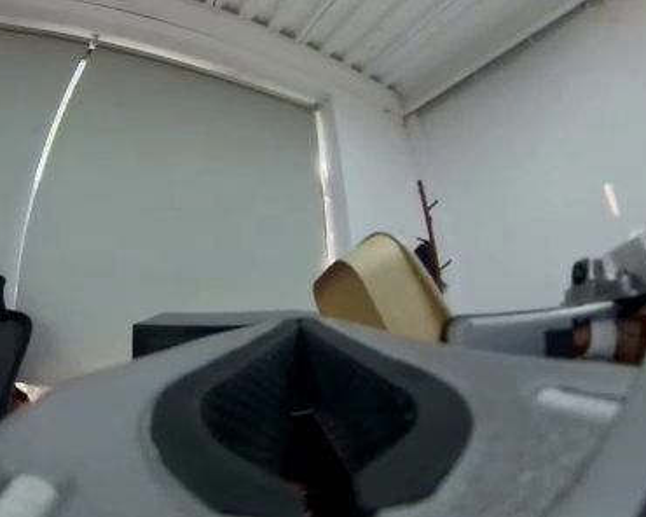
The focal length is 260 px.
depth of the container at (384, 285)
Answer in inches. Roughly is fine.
roughly 7 in

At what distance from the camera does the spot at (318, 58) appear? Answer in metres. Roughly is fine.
roughly 1.74 m

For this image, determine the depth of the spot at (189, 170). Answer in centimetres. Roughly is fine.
roughly 134 cm

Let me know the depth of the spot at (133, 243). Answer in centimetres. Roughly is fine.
roughly 114 cm

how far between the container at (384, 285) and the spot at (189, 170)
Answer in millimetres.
roughly 1507 mm

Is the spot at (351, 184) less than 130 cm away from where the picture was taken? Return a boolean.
false

